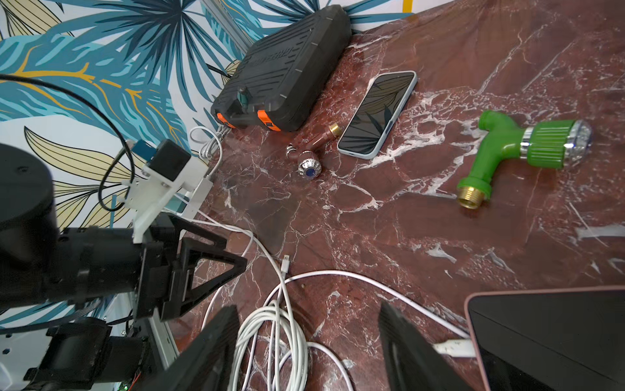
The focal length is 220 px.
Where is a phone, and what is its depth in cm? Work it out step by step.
Location: (365, 133)
Endpoints: (353, 156), (401, 71)
Size in pixels = √((401 - 353)² + (156 - 71)²) = 98 px
Physical size ≈ 15.5 cm
Distance = focal length · physical size / size in pixels = 220 · 15.5 / 98 = 34.8 cm
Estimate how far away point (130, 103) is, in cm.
57.7
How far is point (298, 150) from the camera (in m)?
0.40
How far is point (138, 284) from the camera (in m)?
0.20
